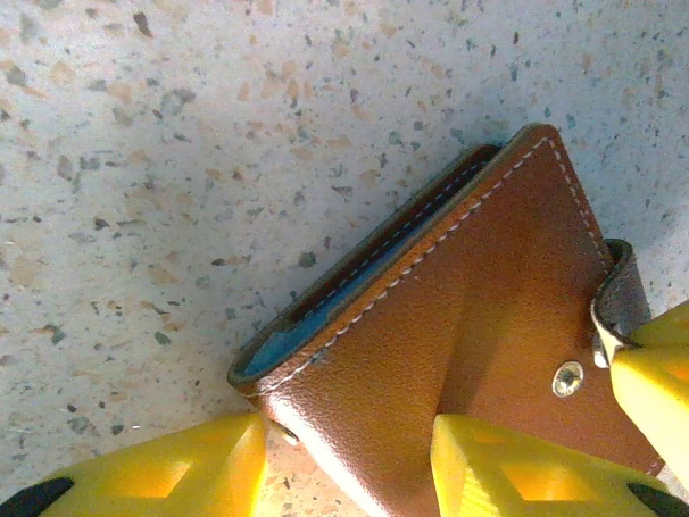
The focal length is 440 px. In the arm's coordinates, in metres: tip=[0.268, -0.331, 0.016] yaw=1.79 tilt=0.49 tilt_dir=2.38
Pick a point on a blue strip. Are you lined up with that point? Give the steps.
Blue strip: at (318, 322)
Going straight down, the gripper lands at: (347, 434)
Offset right in the image: about -0.008 m
Offset up in the image: about 0.027 m
Image right, in the arm's axes = (cos(yaw), sin(yaw)) = (cos(1.79), sin(1.79)) = (-0.217, 0.976)
Image up, in the arm's axes = (-sin(yaw), cos(yaw)) = (-0.976, -0.217)
Move = offset right * image right + offset up * image up = -0.008 * (-0.217, 0.976) + 0.027 * (-0.976, -0.217) = (-0.025, -0.014) m
New position = tip + move = (0.268, -0.331) + (-0.025, -0.014) = (0.243, -0.345) m
Distance to move = sqrt((-0.025)^2 + (-0.014)^2) = 0.029 m
Lined up (within 0.02 m)? 0.029 >= 0.02, so no
